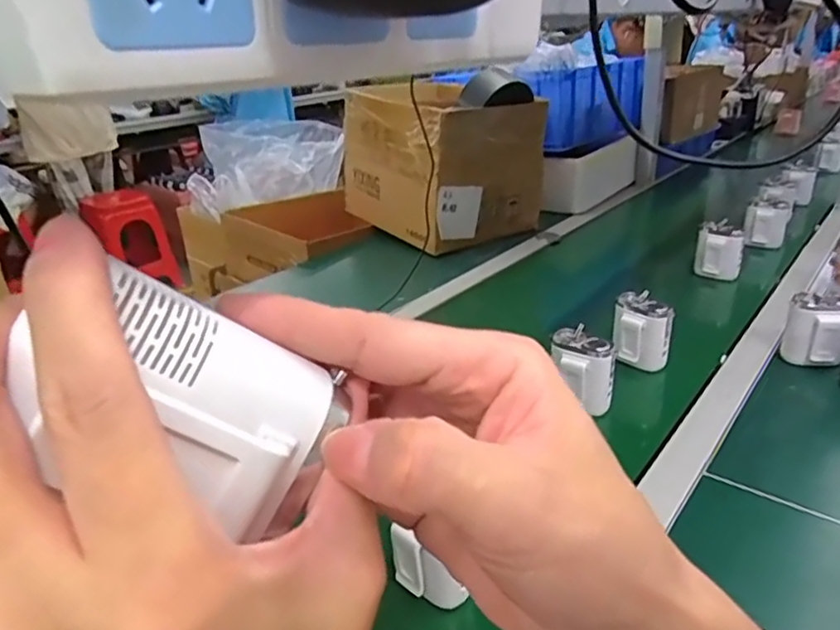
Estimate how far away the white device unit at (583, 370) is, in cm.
68.1
